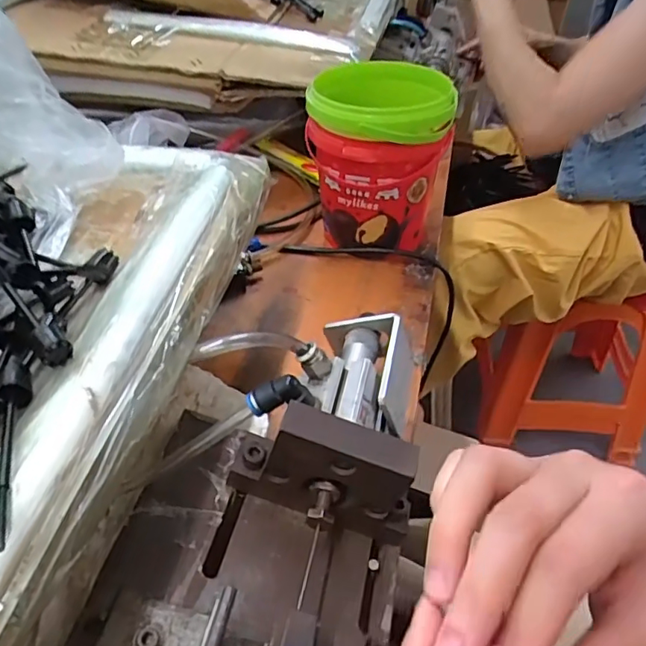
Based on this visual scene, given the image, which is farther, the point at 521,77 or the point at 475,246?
the point at 521,77

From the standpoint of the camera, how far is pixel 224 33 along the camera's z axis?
0.70 metres

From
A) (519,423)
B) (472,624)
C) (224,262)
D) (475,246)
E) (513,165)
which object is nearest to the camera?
(472,624)

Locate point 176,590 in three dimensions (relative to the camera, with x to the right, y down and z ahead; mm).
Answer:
(-72, 131, 270)

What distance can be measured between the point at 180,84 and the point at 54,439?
1.811 feet

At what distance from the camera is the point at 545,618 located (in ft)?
0.55

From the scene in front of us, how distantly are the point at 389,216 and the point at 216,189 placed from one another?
20.6cm

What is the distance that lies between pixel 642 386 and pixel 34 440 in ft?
3.68

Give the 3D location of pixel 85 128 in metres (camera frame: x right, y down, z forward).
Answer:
(-0.157, -0.128, 0.359)

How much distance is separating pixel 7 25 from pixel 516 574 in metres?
0.40

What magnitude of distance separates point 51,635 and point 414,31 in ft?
2.85

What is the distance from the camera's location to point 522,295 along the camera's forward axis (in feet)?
2.47

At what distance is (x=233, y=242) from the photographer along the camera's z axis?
34.7cm

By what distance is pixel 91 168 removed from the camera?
0.36 metres

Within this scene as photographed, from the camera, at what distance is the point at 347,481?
0.930ft

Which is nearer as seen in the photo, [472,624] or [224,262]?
[472,624]

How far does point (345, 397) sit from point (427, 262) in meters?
0.28

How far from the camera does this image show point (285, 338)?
306mm

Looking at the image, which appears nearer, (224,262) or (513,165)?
(224,262)

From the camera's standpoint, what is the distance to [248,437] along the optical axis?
0.34m

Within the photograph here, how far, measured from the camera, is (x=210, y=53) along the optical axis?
0.68 meters

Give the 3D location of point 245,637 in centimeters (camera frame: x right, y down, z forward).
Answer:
(-3.7, 15.1, 26.6)

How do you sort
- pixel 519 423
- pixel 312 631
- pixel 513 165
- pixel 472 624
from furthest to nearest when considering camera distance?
pixel 519 423, pixel 513 165, pixel 312 631, pixel 472 624
